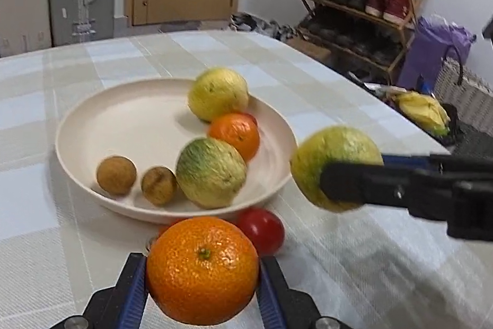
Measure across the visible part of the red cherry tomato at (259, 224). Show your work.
Actual size ≈ 3.7 cm
Edge pixels: (247, 209), (279, 249)
Size in the image = √((279 − 247)² + (249 − 209)²) = 51 px
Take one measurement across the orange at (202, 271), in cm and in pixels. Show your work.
Actual size ≈ 3.9 cm
Edge pixels: (202, 216), (202, 326)
Size in the image = 326 − 216 = 110 px
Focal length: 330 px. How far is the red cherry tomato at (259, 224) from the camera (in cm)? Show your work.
Depth = focal length × actual size ÷ size in the image = 330 × 3.7 ÷ 51 = 23.9 cm
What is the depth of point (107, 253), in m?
0.235
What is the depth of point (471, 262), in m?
0.245
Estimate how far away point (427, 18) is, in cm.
132.8
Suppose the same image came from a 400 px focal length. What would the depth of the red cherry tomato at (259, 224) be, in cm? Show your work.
Depth = focal length × actual size ÷ size in the image = 400 × 3.7 ÷ 51 = 29.0 cm
